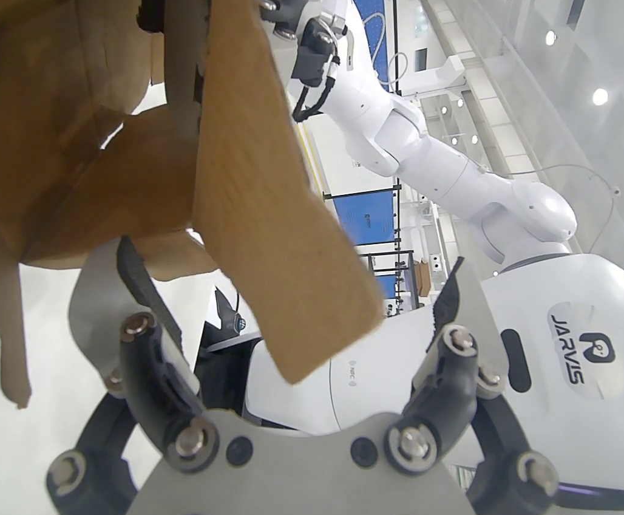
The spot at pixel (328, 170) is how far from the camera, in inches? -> 150.9 in
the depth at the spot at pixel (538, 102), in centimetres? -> 399.9 cm
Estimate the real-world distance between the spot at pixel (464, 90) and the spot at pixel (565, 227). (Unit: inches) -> 238.2 in
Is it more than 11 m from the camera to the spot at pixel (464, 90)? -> no
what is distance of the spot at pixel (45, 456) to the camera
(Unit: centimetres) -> 19.9 cm
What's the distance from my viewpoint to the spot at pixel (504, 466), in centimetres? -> 6.7 cm
